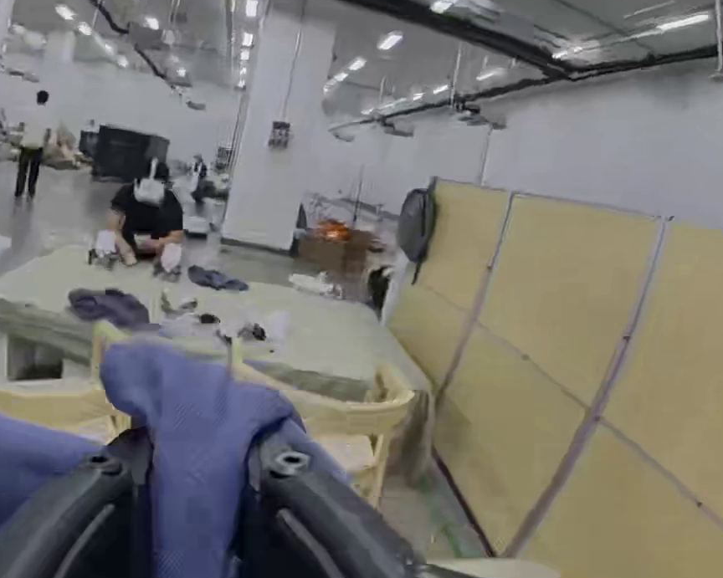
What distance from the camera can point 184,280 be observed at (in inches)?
98.20

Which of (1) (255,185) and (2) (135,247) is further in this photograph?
(1) (255,185)

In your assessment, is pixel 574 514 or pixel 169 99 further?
pixel 169 99

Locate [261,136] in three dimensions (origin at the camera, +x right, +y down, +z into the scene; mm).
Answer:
(-1309, -2074, 6145)

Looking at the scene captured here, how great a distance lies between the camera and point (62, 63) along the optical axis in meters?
6.073

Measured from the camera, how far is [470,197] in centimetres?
270.7

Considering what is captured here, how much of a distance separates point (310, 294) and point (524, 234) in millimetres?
1446

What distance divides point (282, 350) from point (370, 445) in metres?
0.594

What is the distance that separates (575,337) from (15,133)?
27.134 feet

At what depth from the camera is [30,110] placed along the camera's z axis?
607.5 centimetres

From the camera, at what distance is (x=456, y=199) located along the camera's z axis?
9.398 feet

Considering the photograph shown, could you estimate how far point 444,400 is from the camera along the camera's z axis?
8.080 ft

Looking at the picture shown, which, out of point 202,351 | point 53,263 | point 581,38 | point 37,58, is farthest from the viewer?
point 581,38

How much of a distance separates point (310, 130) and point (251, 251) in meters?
1.880

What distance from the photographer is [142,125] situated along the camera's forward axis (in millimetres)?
6901

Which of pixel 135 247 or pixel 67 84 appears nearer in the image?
pixel 135 247

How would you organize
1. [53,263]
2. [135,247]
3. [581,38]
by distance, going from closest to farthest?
[53,263] → [135,247] → [581,38]

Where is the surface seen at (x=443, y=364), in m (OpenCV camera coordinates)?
(0.455, 0.404, 2.579)

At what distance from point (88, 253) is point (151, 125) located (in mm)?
5443

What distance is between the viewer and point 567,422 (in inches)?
63.66

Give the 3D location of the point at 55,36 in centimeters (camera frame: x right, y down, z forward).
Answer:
(-483.8, -420.2, 587.7)

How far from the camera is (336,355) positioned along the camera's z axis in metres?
2.097

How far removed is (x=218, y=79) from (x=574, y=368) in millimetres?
7352
